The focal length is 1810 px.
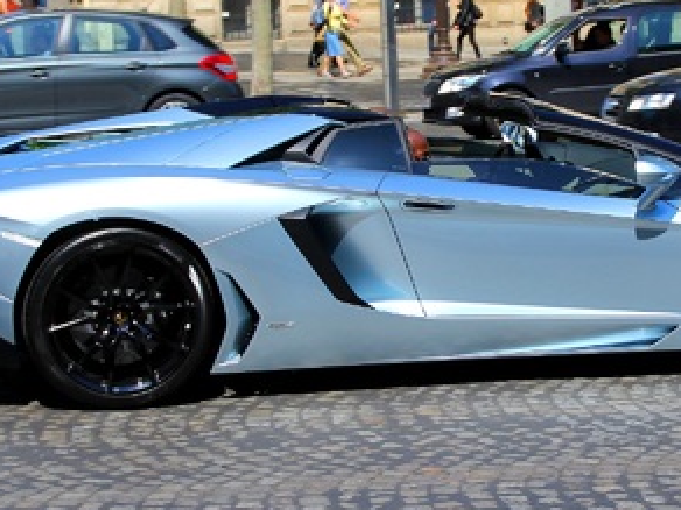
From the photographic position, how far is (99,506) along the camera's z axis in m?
5.78

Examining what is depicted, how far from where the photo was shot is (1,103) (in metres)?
18.7

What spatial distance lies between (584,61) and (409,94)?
26.8 feet

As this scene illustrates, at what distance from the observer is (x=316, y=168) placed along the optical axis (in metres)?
7.20

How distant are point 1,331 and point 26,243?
35 cm

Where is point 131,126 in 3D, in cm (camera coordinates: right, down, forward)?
(-93, -57, 817)

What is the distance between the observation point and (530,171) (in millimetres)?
7376

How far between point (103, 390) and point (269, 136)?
1.22m

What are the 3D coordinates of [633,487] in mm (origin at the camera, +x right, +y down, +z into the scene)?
(944, 755, 5806)

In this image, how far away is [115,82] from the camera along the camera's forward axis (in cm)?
1883

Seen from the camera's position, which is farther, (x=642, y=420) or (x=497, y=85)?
(x=497, y=85)

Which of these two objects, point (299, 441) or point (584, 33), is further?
point (584, 33)

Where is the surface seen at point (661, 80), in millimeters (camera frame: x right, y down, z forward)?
(2823, -1542, 15754)

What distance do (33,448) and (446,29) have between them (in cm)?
2595

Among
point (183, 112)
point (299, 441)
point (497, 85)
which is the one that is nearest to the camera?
point (299, 441)

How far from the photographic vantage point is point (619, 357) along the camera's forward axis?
25.7 feet

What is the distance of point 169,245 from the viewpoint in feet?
22.8

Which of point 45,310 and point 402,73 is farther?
point 402,73

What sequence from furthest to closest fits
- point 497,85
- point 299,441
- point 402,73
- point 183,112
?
point 402,73 → point 497,85 → point 183,112 → point 299,441

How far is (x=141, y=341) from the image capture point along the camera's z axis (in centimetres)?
700

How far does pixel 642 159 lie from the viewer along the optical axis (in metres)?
7.55

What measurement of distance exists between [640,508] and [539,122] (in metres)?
2.54

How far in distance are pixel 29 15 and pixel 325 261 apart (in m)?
12.5
